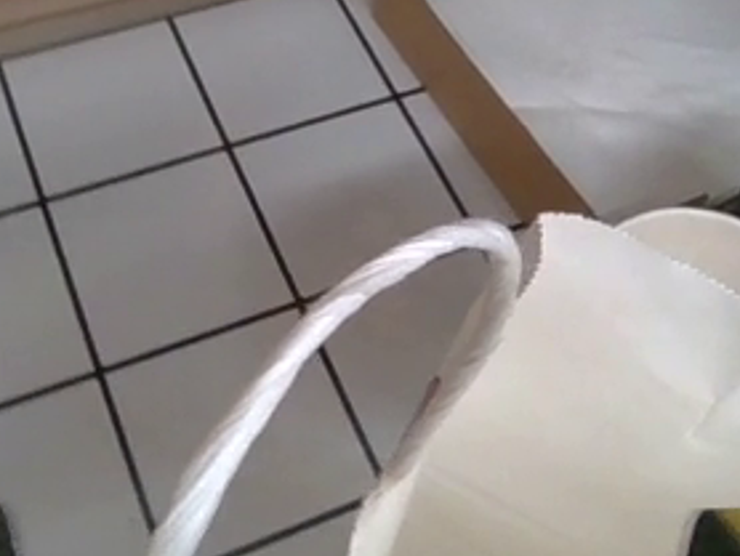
<question>Which one is less deep in the scene, the spot at pixel (698, 352) or the spot at pixel (113, 139)?</question>
<answer>The spot at pixel (698, 352)</answer>
<question>Is the spot at pixel (616, 336) nearer the camera than the spot at pixel (171, 474), or is it the reverse?</question>
<answer>The spot at pixel (616, 336)</answer>
<question>Compute the depth of the spot at pixel (328, 416) in camera coordinates. I need it in millimetres.</question>
<answer>488mm</answer>
<question>Can you tell how far the spot at pixel (142, 280) is from the camera? I need it in millimetres.</question>
<answer>511mm</answer>
<question>Give me the direct distance from the spot at pixel (171, 474) to the spot at pixel (328, 416). I need it in millimetres.</question>
<answer>74mm</answer>
<question>Tell me the distance between the camera and the spot at pixel (107, 283). I need it in millimetres.</question>
<answer>508mm</answer>
